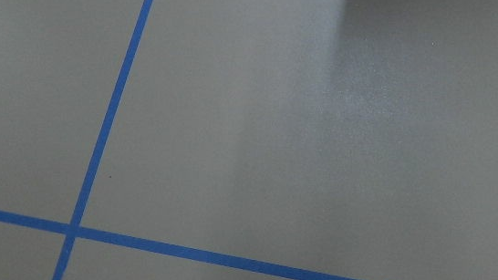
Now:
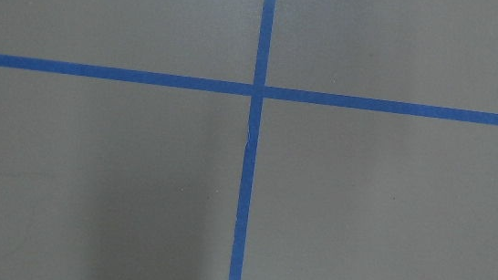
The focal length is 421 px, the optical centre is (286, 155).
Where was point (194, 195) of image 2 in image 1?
out of view
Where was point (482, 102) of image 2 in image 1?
out of view
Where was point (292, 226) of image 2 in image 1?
out of view
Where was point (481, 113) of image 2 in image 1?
out of view
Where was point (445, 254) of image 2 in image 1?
out of view
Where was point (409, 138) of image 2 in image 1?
out of view
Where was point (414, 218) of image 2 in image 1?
out of view
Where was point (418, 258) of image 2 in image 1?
out of view
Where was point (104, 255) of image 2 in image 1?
out of view
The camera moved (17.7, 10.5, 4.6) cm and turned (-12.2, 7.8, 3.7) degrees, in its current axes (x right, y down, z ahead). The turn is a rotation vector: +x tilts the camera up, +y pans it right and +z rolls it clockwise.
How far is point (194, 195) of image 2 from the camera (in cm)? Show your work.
In image 1: out of view, so can't triangulate
Depth by eye ≈ 34.5 cm
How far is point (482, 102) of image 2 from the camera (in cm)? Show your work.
In image 1: out of view, so can't triangulate
Depth by eye ≈ 36.2 cm
